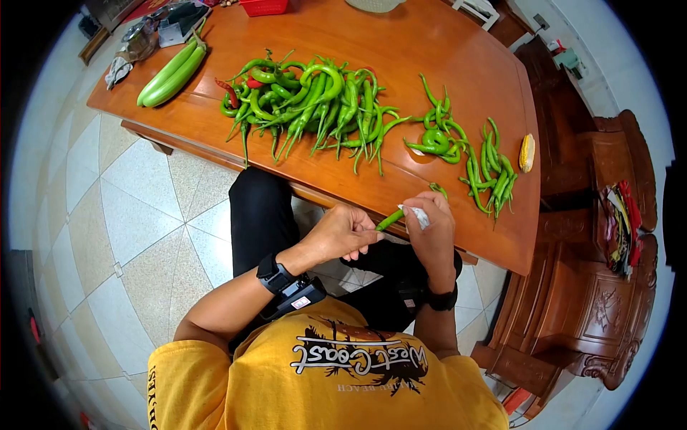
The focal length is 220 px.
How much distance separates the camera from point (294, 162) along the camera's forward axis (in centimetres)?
32.4

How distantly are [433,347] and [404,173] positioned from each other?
0.993 feet

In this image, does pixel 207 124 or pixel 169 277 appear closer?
pixel 207 124

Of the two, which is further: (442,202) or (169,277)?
(169,277)

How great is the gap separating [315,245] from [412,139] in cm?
25.3

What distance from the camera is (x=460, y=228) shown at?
1.255ft

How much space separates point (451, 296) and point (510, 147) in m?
0.45

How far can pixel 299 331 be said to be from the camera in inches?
8.35

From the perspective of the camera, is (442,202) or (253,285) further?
(442,202)

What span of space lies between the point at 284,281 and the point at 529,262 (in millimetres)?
597

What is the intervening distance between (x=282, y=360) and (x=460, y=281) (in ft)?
3.70

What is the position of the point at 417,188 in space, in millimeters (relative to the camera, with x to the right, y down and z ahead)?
(121, -45, 359)

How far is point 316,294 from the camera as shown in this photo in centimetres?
28.1

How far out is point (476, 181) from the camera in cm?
37.9

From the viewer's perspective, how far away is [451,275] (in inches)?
11.39

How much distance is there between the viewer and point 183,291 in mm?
721

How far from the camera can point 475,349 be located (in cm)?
102.3

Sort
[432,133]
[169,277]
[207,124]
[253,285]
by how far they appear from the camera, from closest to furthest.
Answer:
[253,285] < [207,124] < [432,133] < [169,277]

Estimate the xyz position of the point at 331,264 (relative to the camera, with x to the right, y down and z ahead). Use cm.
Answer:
(-5.8, 19.9, 88.0)

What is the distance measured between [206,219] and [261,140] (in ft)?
2.17

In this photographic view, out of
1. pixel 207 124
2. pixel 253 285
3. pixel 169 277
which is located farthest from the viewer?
pixel 169 277

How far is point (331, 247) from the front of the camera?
0.27 metres

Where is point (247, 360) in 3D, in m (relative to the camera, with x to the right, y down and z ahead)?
(-0.099, 0.146, 0.170)
